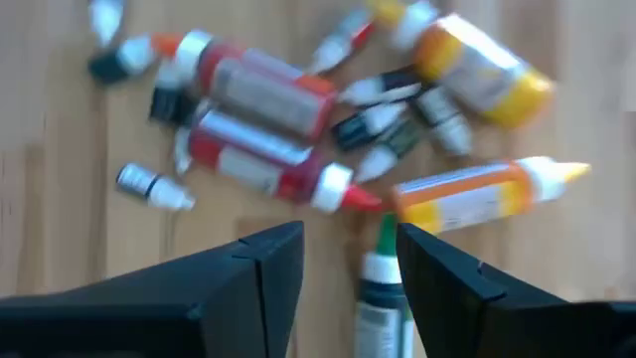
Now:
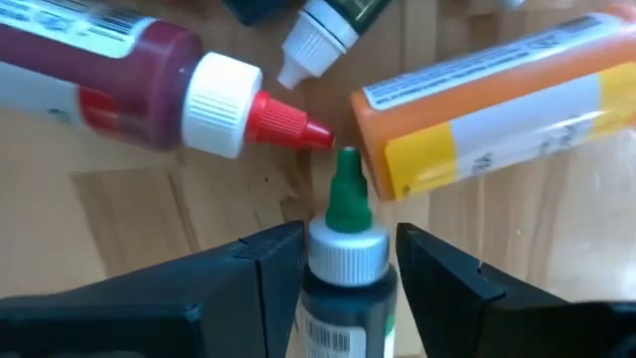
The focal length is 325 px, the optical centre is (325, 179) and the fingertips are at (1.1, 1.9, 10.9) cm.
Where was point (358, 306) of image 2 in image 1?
[391, 296]
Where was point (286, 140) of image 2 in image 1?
[359, 207]
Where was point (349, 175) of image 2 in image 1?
[387, 225]
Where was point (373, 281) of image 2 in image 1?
[397, 281]
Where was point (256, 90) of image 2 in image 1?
[351, 181]
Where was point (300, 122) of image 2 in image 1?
[366, 197]
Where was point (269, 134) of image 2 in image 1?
[352, 203]
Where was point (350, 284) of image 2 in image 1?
[386, 282]
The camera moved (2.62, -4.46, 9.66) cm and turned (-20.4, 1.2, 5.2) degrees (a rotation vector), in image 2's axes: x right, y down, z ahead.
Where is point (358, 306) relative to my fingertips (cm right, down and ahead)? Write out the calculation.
In image 1: (391, 296)
Lens distortion: small
With the camera's turn undone = (391, 296) rotated by (20.4, -1.2, -5.2) degrees = (385, 170)
Shift in y = 170 − 306 = -136 px
Pixels from centre = 170 − 179 = -9 px
Depth = (focal length × move down − pixels from centre × move ahead) / shift = (325 × (-4.46) − (-9) × 9.66) / (-136) = (-1449.5 − (-86.94)) / (-136) = -1362.56 / (-136) = 10.0 cm
Right of the camera = (x − centre x) × depth / focal length = (358 − 325) × 10.0 / 325 = 1.0 cm
Down from the camera = (y − centre y) × depth / focal length = (306 − 179) × 10.0 / 325 = 3.9 cm
Offset = (right, down, depth) − fingertips = (1.0, 3.9, 10.0) − (1.1, 1.9, 10.9) = (-0.1, 2.0, -0.9) cm
Would closing now pinch that exact spot? maybe
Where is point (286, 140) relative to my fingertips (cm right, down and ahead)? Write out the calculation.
In image 1: (359, 207)
Lens distortion: small
With the camera's turn undone = (359, 207) rotated by (20.4, -1.2, -5.2) degrees = (350, 86)
Shift in x = 350 − 286 = 64 px
Pixels from centre = 350 − 325 = 25 px
Depth = (focal length × move right − pixels from centre × move ahead) / shift = (325 × 2.62 − 25 × 9.66) / 64 = (851.5 − 241.5) / 64 = 610 / 64 = 9.5 cm
Right of the camera = (x − centre x) × depth / focal length = (286 − 325) × 9.5 / 325 = -1.1 cm
Down from the camera = (y − centre y) × depth / focal length = (140 − 179) × 9.5 / 325 = -1.1 cm
Offset = (right, down, depth) − fingertips = (-1.1, -1.1, 9.5) − (1.1, 1.9, 10.9) = (-2.2, -3.0, -1.4) cm
Would closing now pinch that exact spot? no
